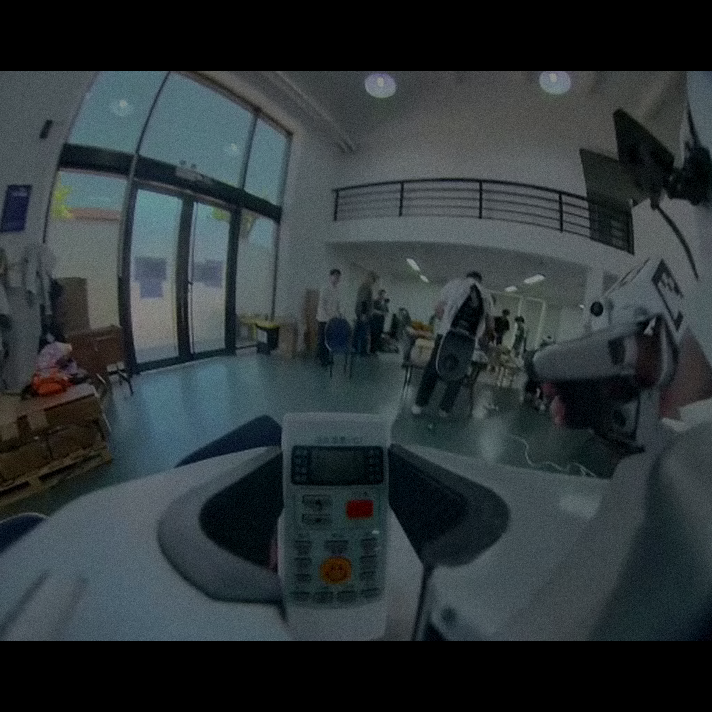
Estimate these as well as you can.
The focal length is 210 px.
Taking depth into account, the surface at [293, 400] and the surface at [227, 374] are 105 centimeters apart.
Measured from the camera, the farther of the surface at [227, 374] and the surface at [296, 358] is the surface at [296, 358].
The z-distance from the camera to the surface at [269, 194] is 281 centimeters.
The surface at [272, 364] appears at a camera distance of 301 centimeters.
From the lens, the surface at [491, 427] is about 214 centimeters away.
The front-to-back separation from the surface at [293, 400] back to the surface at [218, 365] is 41 centimeters.
